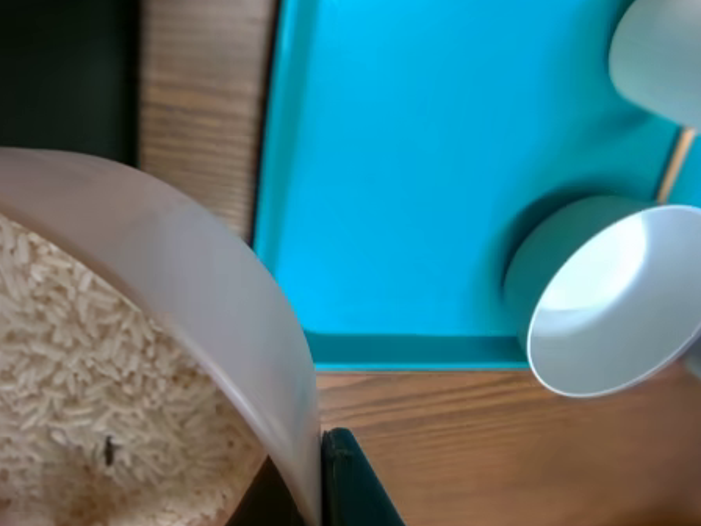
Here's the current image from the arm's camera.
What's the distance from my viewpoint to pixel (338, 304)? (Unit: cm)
approximately 28.1 centimeters
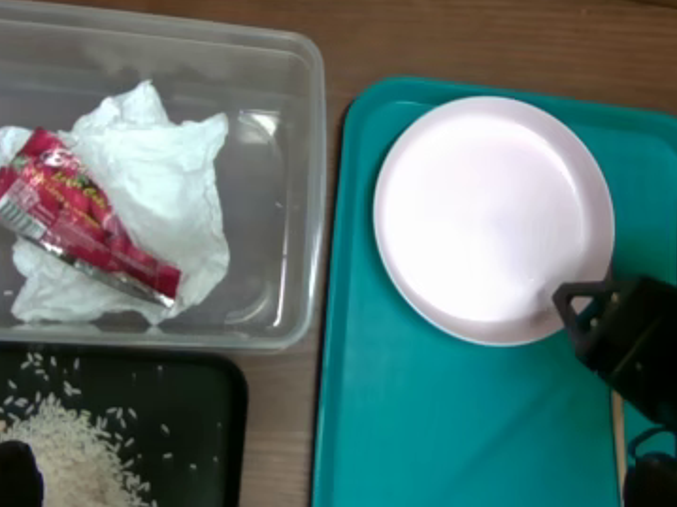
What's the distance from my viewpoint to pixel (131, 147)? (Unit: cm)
approximately 41.6 centimeters
